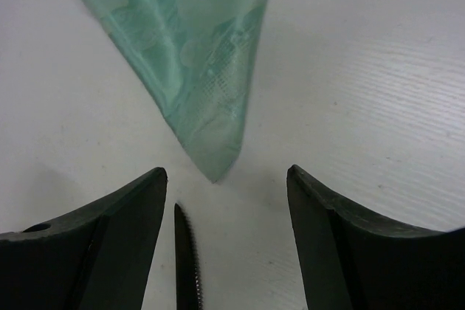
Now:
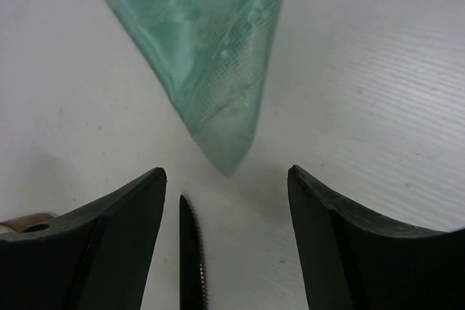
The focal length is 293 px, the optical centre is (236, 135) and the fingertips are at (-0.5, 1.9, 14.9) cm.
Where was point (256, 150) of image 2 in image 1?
[243, 159]
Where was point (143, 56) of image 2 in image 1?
[137, 76]
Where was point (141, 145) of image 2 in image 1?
[137, 157]
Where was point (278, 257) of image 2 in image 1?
[267, 258]
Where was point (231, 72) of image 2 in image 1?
[217, 89]
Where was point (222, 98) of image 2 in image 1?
[210, 112]
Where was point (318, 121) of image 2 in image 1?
[298, 131]
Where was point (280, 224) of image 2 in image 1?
[268, 227]
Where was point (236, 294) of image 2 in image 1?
[229, 295]
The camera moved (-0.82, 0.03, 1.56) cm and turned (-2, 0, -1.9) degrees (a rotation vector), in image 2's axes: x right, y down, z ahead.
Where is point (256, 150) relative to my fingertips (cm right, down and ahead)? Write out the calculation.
In image 1: (243, 159)
Lens distortion: small
Without the rotation = (243, 159) rotated by (2, 0, 1.9) degrees = (242, 149)
Parallax in x = 242 − 256 = -14 px
Pixels from centre = 242 − 236 = 6 px
Depth = (focal length × move right − pixels from centre × move ahead) ÷ parallax = (293 × (-0.82) − 6 × 1.56) ÷ (-14) = (-240.26 − 9.36) ÷ (-14) = -249.62 ÷ (-14) = 17.8 cm
Right of the camera = (x − centre x) × depth ÷ focal length = (256 − 236) × 17.8 ÷ 293 = 1.2 cm
Down from the camera = (y − centre y) × depth ÷ focal length = (150 − 135) × 17.8 ÷ 293 = 0.9 cm
Offset = (right, down, depth) − fingertips = (1.2, 0.9, 17.8) − (-0.5, 1.9, 14.9) = (1.7, -1.0, 2.9) cm
Between the fingers? no
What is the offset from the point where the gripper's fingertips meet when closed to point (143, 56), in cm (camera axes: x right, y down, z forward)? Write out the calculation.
In image 1: (137, 76)
Lens distortion: small
Without the rotation = (137, 76) rotated by (2, 0, 1.9) degrees = (138, 62)
Parallax in y = 62 − 56 = 6 px, too small to triangulate
Estimated depth ≈ 20.9 cm
Right of the camera = (x − centre x) × depth ÷ focal length = (143 − 236) × 20.9 ÷ 293 = -6.6 cm
Down from the camera = (y − centre y) × depth ÷ focal length = (56 − 135) × 20.9 ÷ 293 = -5.6 cm
Offset = (right, down, depth) − fingertips = (-6.6, -5.6, 20.9) − (-0.5, 1.9, 14.9) = (-6.1, -7.5, 6.0) cm
Between the fingers? no
